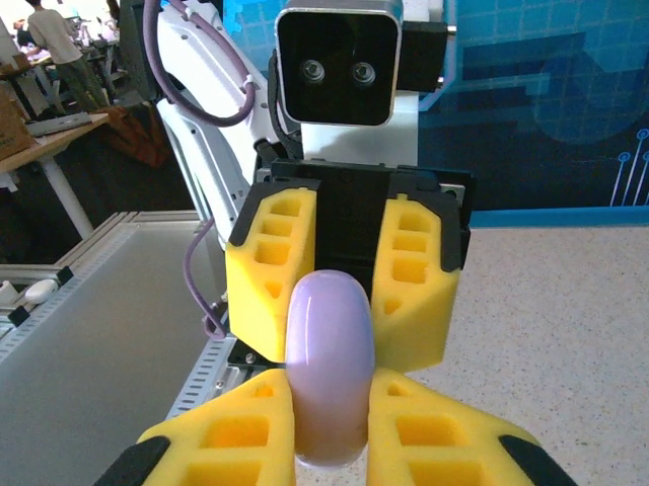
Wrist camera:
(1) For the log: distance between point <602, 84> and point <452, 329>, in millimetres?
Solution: I get 465 mm.
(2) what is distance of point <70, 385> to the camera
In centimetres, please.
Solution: I'd say 56 cm.
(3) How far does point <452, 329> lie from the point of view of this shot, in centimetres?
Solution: 54 cm.
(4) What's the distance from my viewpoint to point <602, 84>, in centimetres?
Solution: 62 cm, roughly.
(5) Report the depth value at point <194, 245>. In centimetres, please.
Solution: 51 cm, roughly.
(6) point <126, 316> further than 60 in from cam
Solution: no
